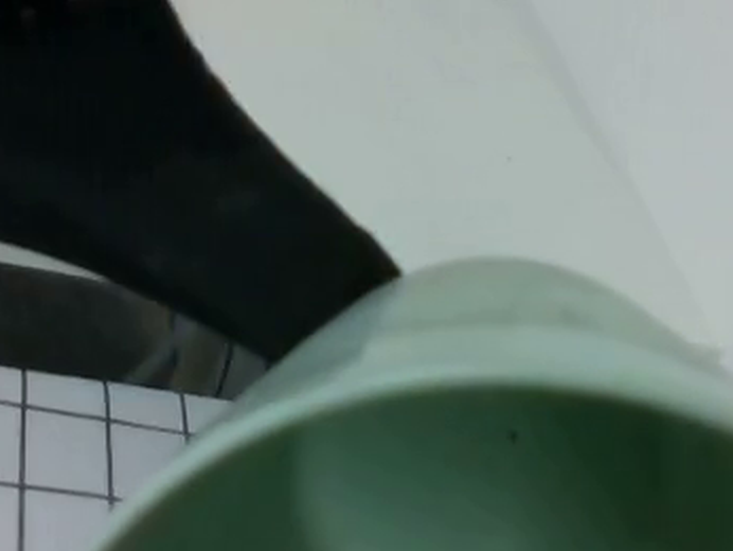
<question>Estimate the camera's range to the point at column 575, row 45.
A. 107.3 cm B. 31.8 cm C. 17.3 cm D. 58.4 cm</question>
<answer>A.</answer>
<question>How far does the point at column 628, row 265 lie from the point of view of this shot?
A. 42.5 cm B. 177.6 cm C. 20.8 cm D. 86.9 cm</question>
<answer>D.</answer>
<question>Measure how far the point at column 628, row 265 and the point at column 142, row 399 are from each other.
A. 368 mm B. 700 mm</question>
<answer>A.</answer>
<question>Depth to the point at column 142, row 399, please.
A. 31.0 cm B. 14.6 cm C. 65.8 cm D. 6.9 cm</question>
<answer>C.</answer>
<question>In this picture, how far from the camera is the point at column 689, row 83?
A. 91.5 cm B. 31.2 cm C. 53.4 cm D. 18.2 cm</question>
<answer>A.</answer>
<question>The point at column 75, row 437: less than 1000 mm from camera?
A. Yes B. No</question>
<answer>A.</answer>
